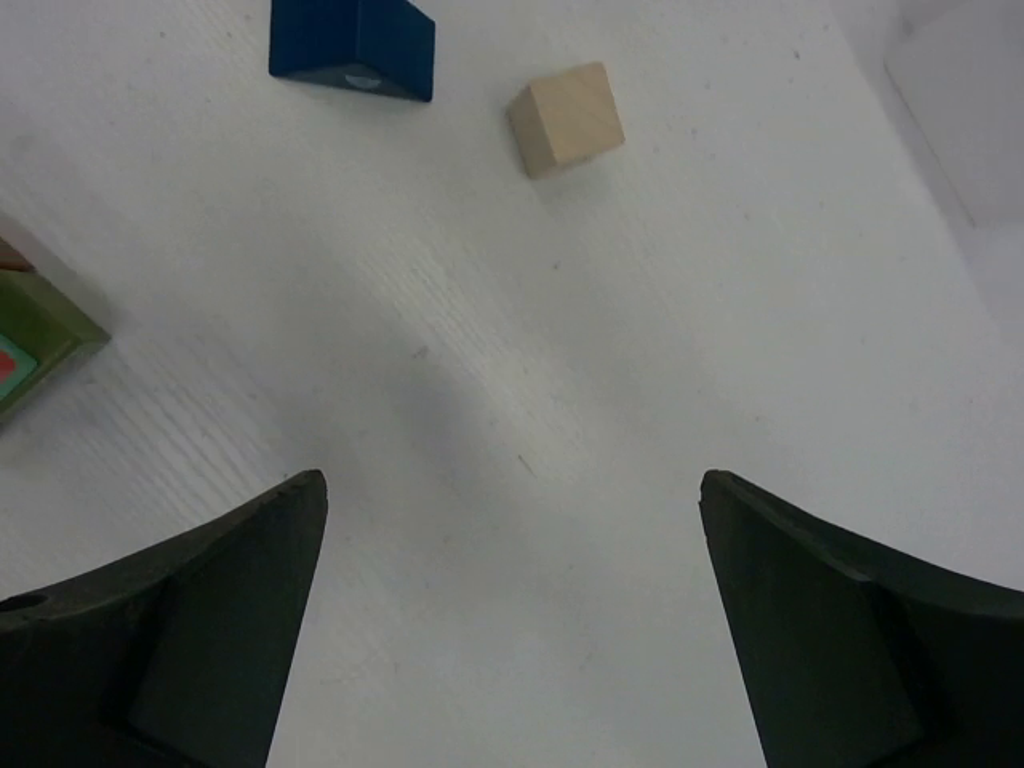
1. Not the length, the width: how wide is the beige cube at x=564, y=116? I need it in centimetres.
3.9
